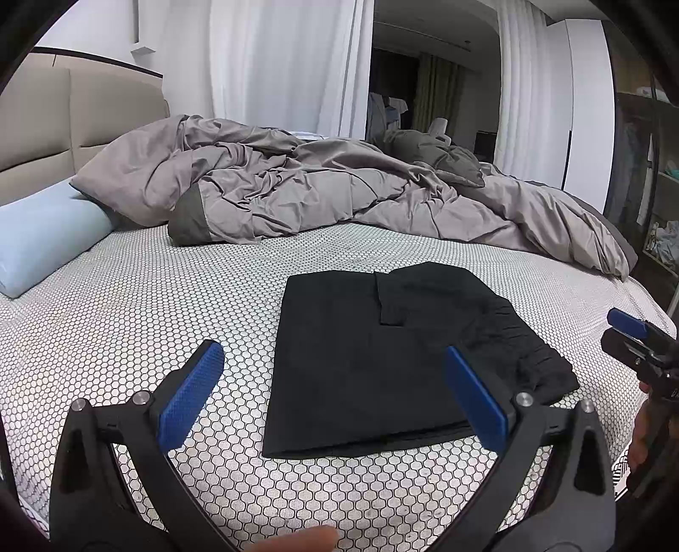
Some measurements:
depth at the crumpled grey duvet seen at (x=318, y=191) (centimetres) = 68.6
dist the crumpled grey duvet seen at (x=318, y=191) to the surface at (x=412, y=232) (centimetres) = 28.3
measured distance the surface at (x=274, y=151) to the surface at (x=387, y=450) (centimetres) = 84.7
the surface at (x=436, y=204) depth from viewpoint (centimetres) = 73.8
